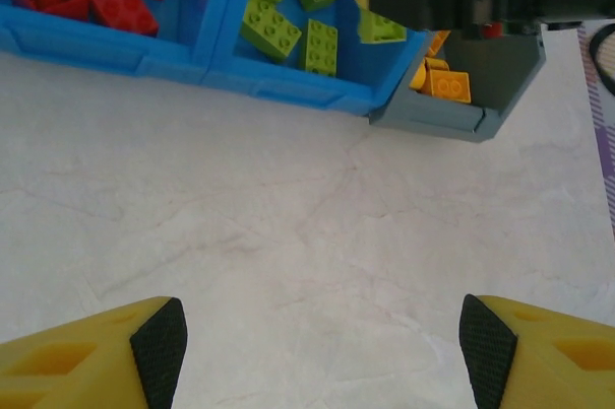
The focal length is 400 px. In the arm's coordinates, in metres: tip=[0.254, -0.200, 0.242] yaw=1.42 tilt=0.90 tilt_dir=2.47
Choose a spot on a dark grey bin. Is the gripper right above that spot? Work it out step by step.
Dark grey bin: pixel (447, 115)
Where the gripper would land: (151, 298)
Error right in the image ≈ 0.239 m
Error up in the image ≈ 0.164 m
Image right, in the arm's axes = (cos(yaw), sin(yaw)) = (cos(1.42), sin(1.42)) = (0.150, 0.989)
Image up, in the arm's axes = (-sin(yaw), cos(yaw)) = (-0.989, 0.150)
Move = error right * image right + error up * image up = 0.239 * (0.150, 0.989) + 0.164 * (-0.989, 0.150) = (-0.126, 0.261) m
Target = tip + move = (0.254, -0.200) + (-0.126, 0.261) = (0.128, 0.061) m
Length of the move = sqrt((-0.126)^2 + 0.261^2) = 0.290 m
Lined up (within 0.02 m)? 0.290 >= 0.02, so no
